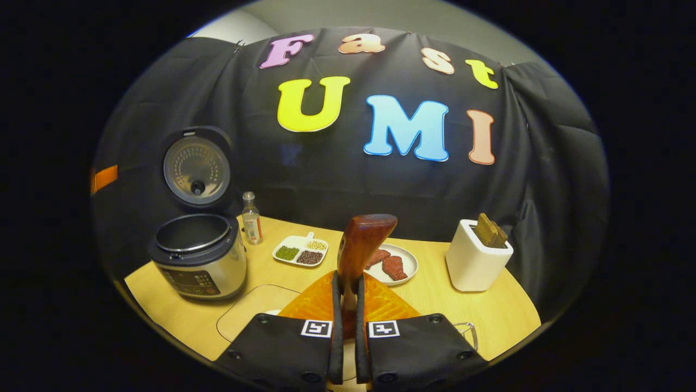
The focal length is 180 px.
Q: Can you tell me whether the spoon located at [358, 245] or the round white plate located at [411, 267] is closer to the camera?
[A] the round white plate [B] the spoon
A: B
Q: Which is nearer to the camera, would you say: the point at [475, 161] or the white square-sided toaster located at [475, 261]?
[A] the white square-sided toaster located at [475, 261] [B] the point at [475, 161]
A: A
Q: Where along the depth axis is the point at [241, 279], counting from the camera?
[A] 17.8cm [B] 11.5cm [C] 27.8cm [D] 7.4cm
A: C
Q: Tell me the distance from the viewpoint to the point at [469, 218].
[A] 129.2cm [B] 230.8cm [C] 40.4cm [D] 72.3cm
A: D
